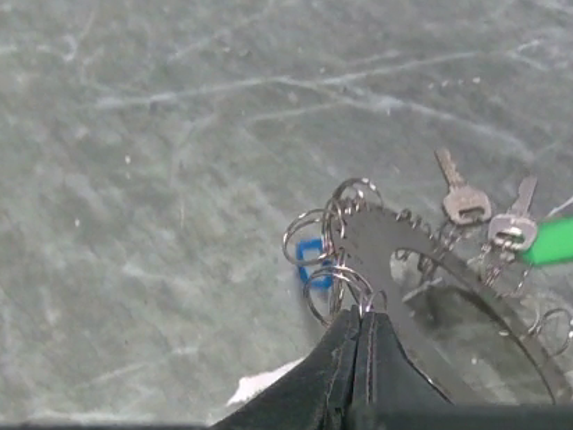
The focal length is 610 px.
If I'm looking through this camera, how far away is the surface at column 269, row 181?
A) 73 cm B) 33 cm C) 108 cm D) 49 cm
B
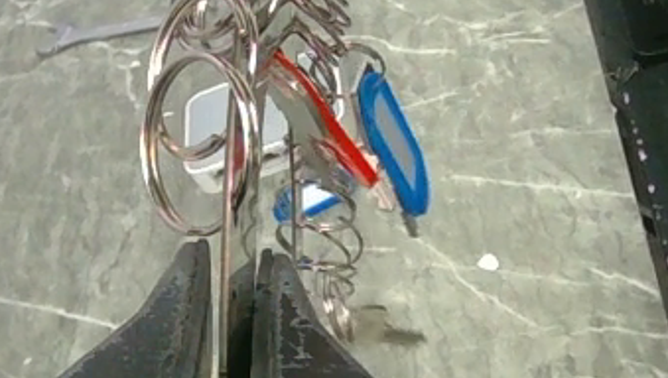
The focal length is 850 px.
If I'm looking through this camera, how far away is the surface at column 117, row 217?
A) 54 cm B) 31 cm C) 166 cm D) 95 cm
A
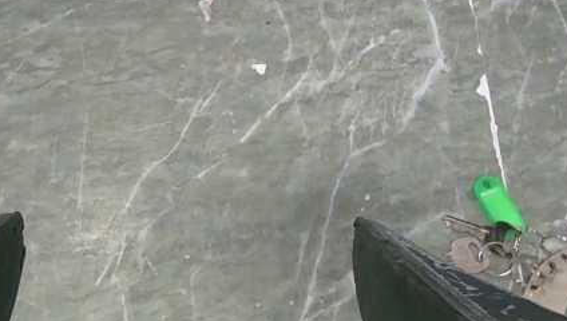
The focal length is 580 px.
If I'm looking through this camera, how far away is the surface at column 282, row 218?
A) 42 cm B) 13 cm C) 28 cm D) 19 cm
A
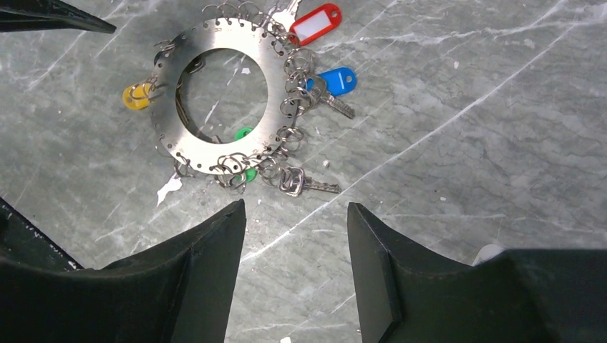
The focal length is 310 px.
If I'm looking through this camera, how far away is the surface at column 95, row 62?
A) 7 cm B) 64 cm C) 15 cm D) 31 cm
D
